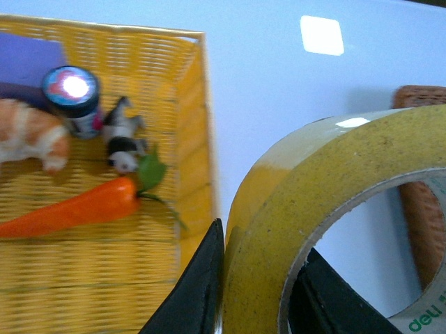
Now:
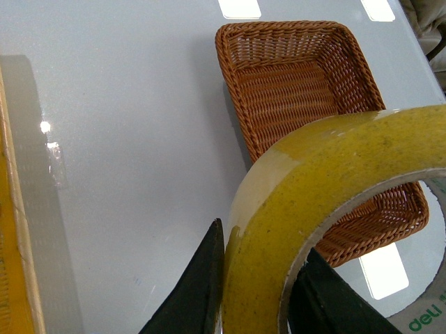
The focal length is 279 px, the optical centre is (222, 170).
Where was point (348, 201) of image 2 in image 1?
on the gripper
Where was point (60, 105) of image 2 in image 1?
[238, 140]
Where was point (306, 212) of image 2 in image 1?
moved
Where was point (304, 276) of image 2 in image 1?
on the gripper
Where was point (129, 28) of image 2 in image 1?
[300, 74]
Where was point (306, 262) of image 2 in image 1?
on the gripper
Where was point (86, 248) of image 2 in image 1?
hidden
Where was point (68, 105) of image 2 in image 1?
[245, 141]
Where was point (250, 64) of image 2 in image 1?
hidden
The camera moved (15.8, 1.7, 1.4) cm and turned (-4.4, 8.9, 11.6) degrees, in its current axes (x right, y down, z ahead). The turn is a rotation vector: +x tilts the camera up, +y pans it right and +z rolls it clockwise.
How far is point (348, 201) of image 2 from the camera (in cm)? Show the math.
In image 1: it moves with the camera, so can't triangulate
Depth by eye ≈ 6.8 cm
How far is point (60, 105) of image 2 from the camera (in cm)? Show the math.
In image 1: (238, 140)
Lens distortion: small
Corrected for the turn = (238, 140) rotated by (4.4, -8.9, -11.6) degrees = (186, 120)
Parallax in x = 186 - 60 = 126 px
Pixels from centre = 186 - 222 = -36 px
Depth = (focal length · move right - pixels from centre · move ahead) / parallax = (279 · 15.8 - (-36) · 1.4) / 126 = (4408.2 - (-50.4)) / 126 = 4458.6 / 126 = 35.4 cm
